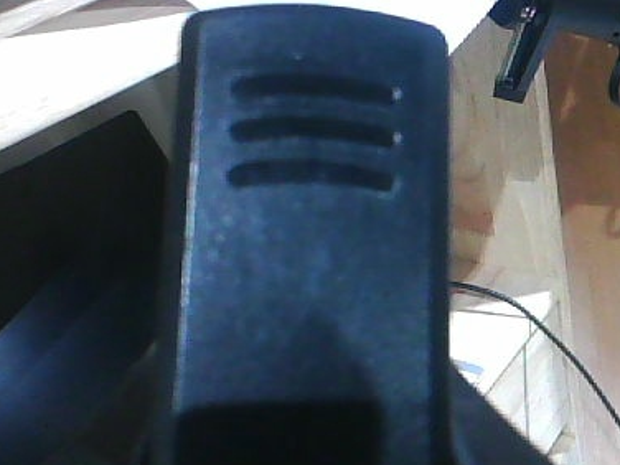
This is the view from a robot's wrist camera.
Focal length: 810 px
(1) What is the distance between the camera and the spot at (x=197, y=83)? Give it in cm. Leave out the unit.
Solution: 8.7
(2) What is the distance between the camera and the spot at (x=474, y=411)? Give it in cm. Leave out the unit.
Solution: 8.8
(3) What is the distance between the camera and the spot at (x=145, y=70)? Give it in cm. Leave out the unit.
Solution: 34.1
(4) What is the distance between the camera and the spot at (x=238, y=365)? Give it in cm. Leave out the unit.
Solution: 7.7
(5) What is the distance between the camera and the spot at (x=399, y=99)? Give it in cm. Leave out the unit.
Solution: 8.9
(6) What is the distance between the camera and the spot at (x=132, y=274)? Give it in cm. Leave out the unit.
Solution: 70.1
